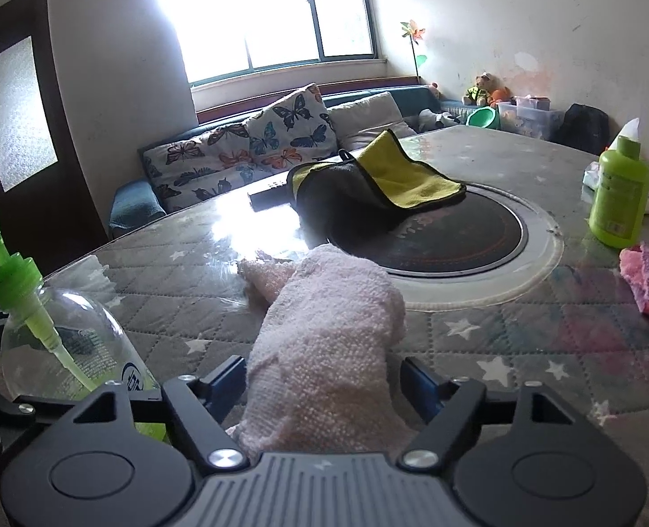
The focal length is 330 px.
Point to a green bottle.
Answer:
(619,196)

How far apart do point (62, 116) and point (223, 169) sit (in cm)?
110.1

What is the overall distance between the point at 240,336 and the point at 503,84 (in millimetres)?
2724

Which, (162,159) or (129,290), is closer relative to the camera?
(129,290)

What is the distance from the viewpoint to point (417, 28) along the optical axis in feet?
7.533

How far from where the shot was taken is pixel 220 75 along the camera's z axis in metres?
2.383

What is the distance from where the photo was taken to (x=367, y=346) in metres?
0.110

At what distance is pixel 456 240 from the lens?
332 mm

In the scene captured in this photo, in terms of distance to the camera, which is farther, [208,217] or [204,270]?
[208,217]

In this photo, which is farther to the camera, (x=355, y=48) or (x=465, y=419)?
(x=355, y=48)

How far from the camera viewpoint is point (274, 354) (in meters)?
0.111

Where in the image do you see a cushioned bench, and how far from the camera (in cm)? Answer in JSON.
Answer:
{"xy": [256, 147], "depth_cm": 179.7}

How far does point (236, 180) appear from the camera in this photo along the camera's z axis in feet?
5.448

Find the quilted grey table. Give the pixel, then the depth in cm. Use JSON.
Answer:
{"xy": [523, 352], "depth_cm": 18.9}

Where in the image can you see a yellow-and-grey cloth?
[381,187]

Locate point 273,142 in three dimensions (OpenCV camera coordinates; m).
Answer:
(-0.296, -0.708, 1.840)

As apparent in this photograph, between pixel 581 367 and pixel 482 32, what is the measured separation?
2.783 m

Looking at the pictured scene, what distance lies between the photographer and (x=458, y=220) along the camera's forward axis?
14.55 inches

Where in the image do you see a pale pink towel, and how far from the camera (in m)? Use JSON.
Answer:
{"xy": [332, 329], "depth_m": 0.115}

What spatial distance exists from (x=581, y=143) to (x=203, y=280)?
2318mm

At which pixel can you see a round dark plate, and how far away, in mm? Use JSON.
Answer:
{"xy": [457, 240], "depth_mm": 329}

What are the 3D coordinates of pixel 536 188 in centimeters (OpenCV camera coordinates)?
(32.1, -11.9, 42.1)

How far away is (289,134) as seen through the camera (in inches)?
73.95
